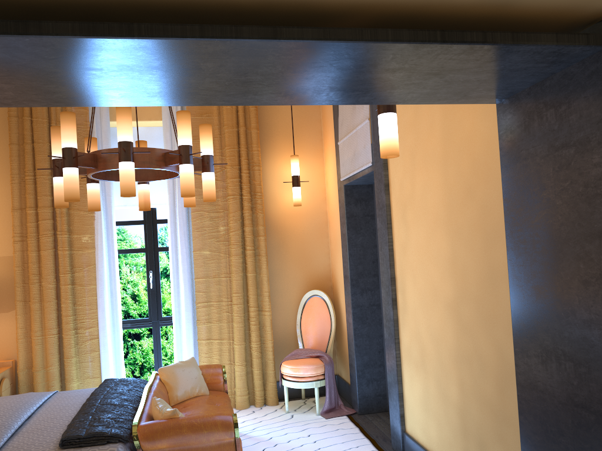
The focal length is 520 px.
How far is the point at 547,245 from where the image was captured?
1821 mm

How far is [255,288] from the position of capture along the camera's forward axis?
5.32 m

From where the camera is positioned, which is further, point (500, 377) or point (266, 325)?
point (266, 325)

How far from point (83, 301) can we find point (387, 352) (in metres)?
2.98

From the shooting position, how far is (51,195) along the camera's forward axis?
16.4ft

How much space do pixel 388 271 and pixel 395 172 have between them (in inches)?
28.9

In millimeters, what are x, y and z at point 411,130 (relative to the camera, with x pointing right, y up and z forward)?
(727, 695, 3421)

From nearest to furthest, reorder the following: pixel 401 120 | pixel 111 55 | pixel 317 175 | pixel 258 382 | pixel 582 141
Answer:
pixel 111 55 < pixel 582 141 < pixel 401 120 < pixel 258 382 < pixel 317 175

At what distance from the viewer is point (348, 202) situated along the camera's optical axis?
492cm

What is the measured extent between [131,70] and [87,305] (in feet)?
13.5

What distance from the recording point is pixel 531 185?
6.19 feet

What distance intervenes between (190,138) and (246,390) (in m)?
2.96

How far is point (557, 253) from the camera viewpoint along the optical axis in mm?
1769

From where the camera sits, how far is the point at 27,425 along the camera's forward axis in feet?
11.1

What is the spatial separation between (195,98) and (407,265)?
2.26 m

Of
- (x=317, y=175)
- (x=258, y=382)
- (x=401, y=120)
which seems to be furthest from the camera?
(x=317, y=175)

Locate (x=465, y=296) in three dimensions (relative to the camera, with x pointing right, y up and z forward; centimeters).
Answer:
(90, -33, 285)

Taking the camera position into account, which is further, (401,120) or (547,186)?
(401,120)

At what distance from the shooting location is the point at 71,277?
5.05 m

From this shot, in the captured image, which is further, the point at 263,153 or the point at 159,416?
the point at 263,153

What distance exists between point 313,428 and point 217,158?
2776 mm

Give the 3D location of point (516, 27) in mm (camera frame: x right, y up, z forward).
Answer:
(643, 623, 1555)

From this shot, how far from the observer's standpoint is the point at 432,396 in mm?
3341
